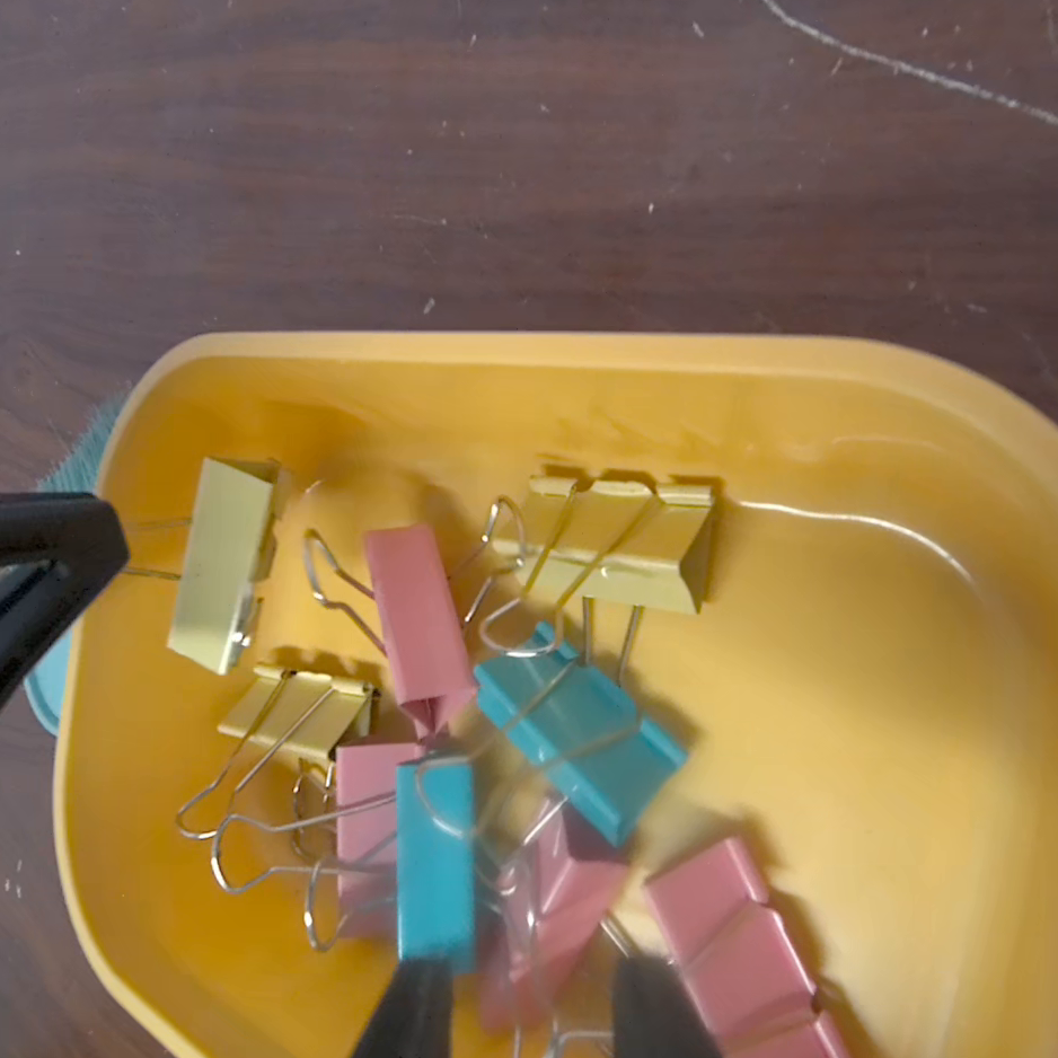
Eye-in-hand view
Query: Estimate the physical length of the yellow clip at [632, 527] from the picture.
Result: 50 mm.
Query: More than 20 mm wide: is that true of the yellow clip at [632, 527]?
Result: Yes.
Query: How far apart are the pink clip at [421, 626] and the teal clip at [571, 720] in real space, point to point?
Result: 52 mm.
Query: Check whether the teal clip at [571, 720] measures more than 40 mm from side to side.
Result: No.
